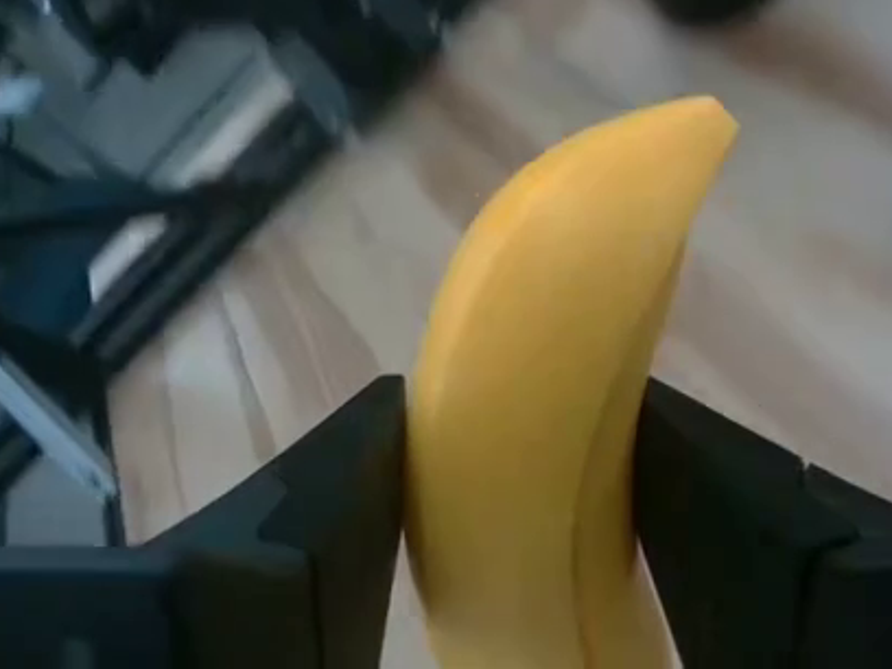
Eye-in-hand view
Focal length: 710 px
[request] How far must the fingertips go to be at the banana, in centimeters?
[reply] The fingertips are 2.9cm from the banana.
